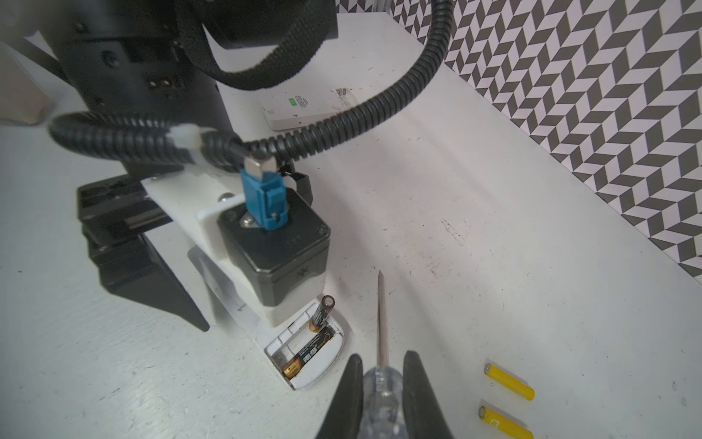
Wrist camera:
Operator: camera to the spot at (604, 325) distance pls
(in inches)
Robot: 11.0
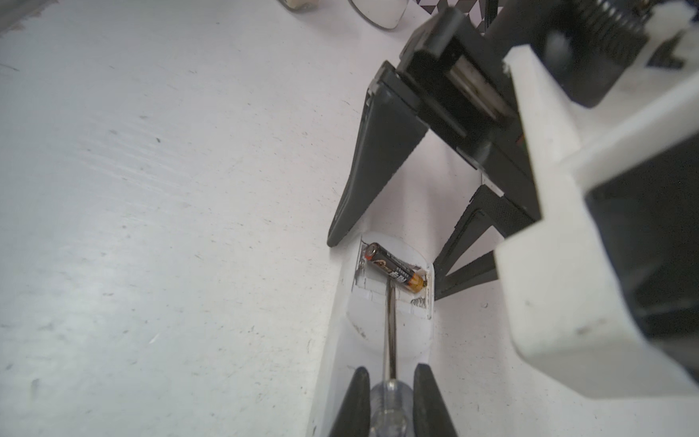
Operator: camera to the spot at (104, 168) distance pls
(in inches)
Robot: 5.3
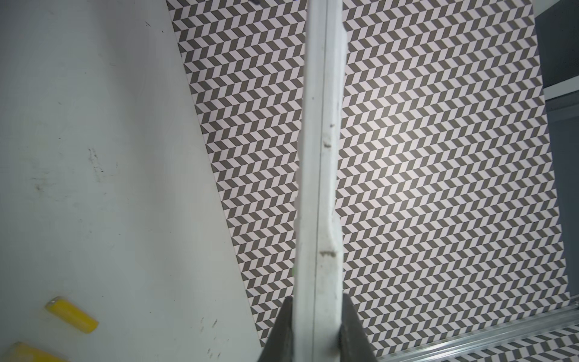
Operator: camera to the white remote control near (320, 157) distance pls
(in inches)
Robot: 2.7
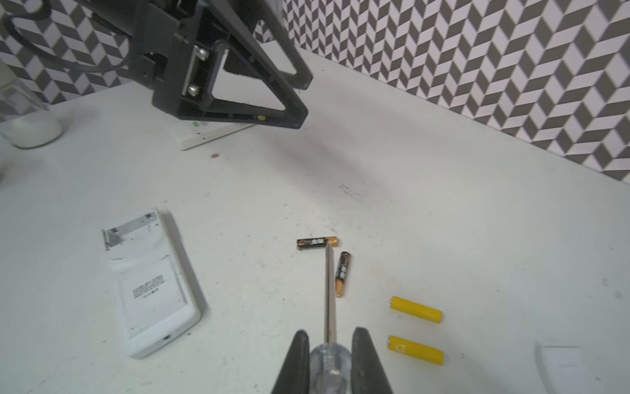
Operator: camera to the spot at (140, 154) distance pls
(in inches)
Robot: 15.7
